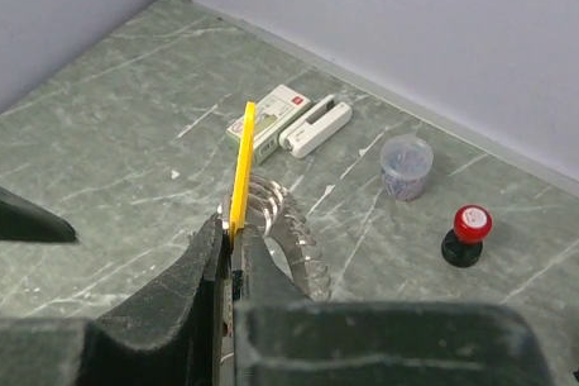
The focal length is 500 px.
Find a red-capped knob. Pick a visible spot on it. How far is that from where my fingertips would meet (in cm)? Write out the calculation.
Where the fingertips would meet: pixel (243, 227), depth ≈ 14.9 cm
Red-capped knob: pixel (473, 219), depth ≈ 49.7 cm
Ahead = object depth − fingertip depth = 49.7 − 14.9 = 34.8 cm
Right of the fingertips ≈ 22.4 cm
Down from the fingertips ≈ 3.2 cm
Total distance = √(ahead² + right² + down²) = √(34.8² + 22.4² + 3.2²) = 41.5 cm
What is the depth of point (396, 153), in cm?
58.8
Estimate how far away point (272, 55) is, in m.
0.79
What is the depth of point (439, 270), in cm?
54.8
